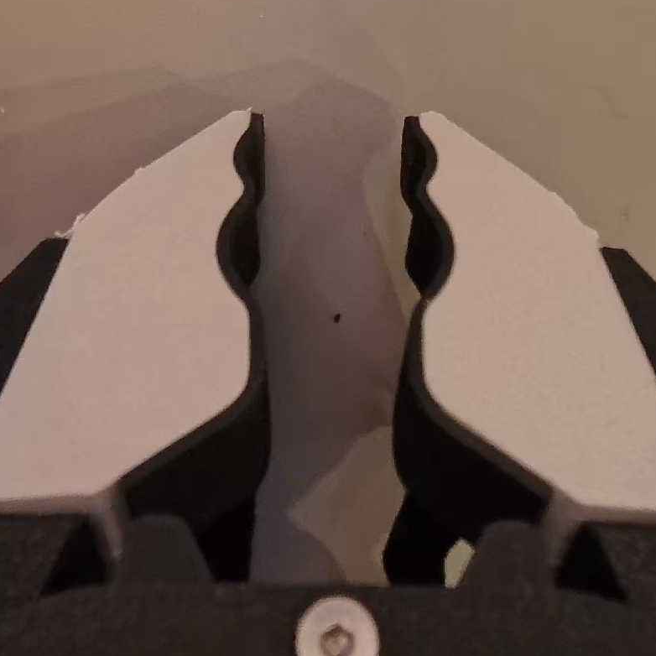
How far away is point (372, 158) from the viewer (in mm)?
144

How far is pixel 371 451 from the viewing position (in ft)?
0.486

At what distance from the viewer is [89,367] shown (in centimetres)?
7.7

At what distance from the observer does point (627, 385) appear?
0.251ft

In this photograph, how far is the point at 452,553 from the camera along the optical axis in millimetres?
151

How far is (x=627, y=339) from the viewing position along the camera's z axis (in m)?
0.081

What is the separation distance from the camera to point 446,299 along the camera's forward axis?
0.085m

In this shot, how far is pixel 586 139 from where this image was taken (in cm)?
14.9

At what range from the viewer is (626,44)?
148mm
